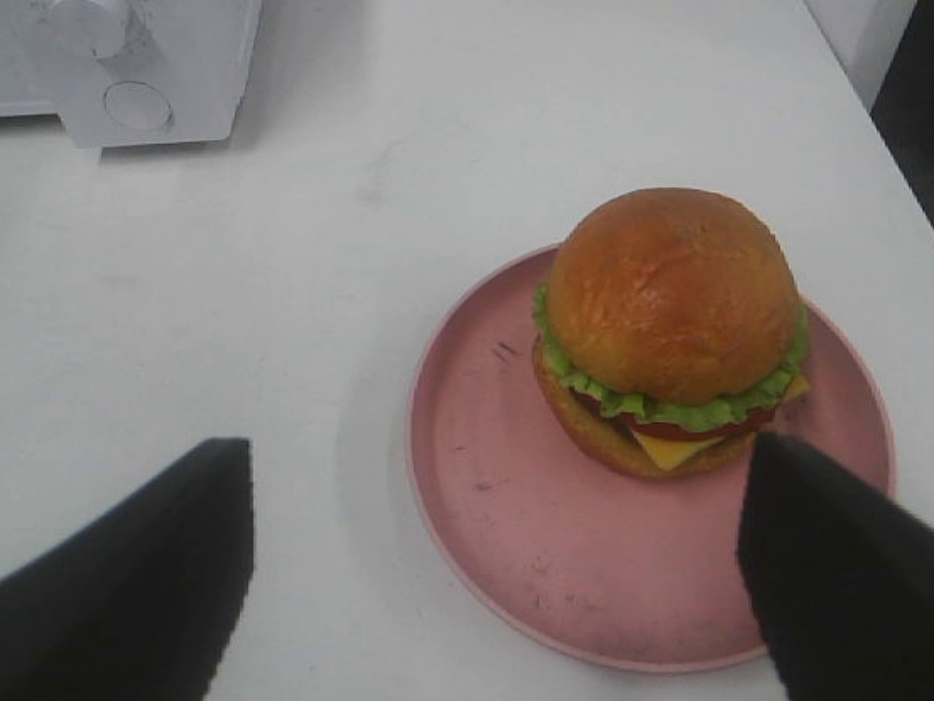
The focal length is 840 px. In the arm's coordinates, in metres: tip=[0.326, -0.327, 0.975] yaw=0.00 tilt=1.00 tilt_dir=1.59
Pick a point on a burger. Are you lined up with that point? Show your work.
Burger: pixel (674, 313)
Spot straight below the gripper: below the picture
Error right in the picture ≈ 0.066 m
Error up in the picture ≈ 0.123 m
Picture right, in the arm's axes = (cos(yaw), sin(yaw)) = (cos(0.00), sin(0.00)) = (1.000, 0.000)
Picture up, in the arm's axes = (-sin(yaw), cos(yaw)) = (0.000, 1.000)
Move = error right × picture right + error up × picture up = 0.066 × (1.000, 0.000) + 0.123 × (0.000, 1.000) = (0.066, 0.123) m
Target = tip + move = (0.326, -0.327) + (0.066, 0.123) = (0.392, -0.204) m
Length of the move = √(0.066² + 0.123²) = 0.140 m
Lined up (within 0.02 m)? 0.140 ≥ 0.02, so no
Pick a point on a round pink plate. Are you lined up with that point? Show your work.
Round pink plate: pixel (514, 497)
Spot straight below the gripper: below the picture
Error right in the picture ≈ 0.008 m
Error up in the picture ≈ 0.091 m
Picture right, in the arm's axes = (cos(yaw), sin(yaw)) = (cos(0.00), sin(0.00)) = (1.000, 0.000)
Picture up, in the arm's axes = (-sin(yaw), cos(yaw)) = (0.000, 1.000)
Move = error right × picture right + error up × picture up = 0.008 × (1.000, 0.000) + 0.091 × (0.000, 1.000) = (0.008, 0.091) m
Target = tip + move = (0.326, -0.327) + (0.008, 0.091) = (0.334, -0.236) m
Length of the move = √(0.008² + 0.091²) = 0.091 m
Lined up (within 0.02 m)? 0.091 ≥ 0.02, so no
